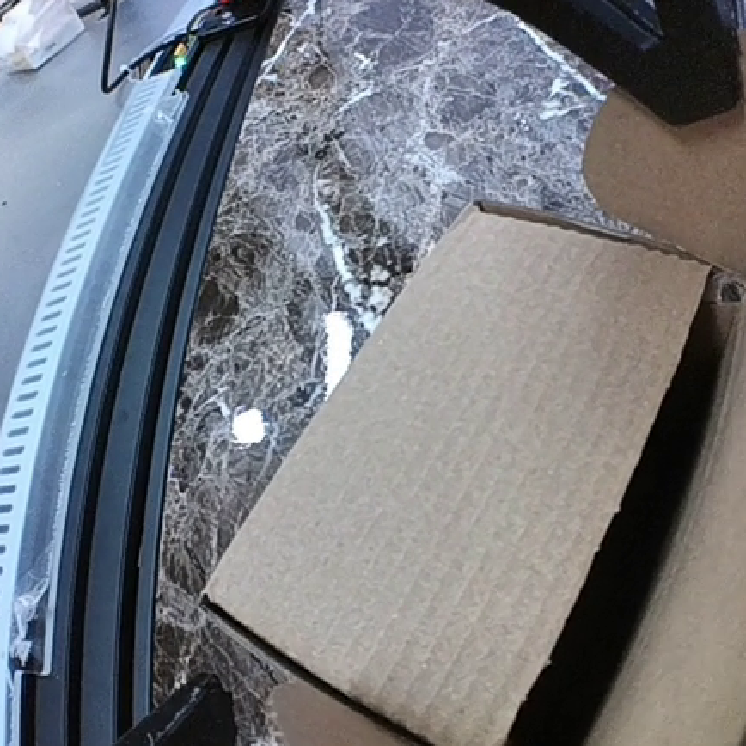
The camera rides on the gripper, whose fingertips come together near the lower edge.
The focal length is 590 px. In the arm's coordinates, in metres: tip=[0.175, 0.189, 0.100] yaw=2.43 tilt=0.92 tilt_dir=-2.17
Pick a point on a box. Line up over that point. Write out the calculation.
Box: pixel (533, 549)
Going straight down, the gripper lands at: (448, 712)
Error right in the picture ≈ 0.016 m
Error up in the picture ≈ 0.026 m
Picture right, in the arm's axes = (cos(yaw), sin(yaw)) = (cos(2.43), sin(2.43)) = (-0.757, 0.653)
Picture up, in the arm's axes = (-sin(yaw), cos(yaw)) = (-0.653, -0.757)
Move = error right * picture right + error up * picture up = 0.016 * (-0.757, 0.653) + 0.026 * (-0.653, -0.757) = (-0.029, -0.009) m
New position = tip + move = (0.175, 0.189) + (-0.029, -0.009) = (0.146, 0.180) m
Length of the move = sqrt((-0.029)^2 + (-0.009)^2) = 0.030 m
Lined up already (within 0.02 m)? 0.030 >= 0.02, so no
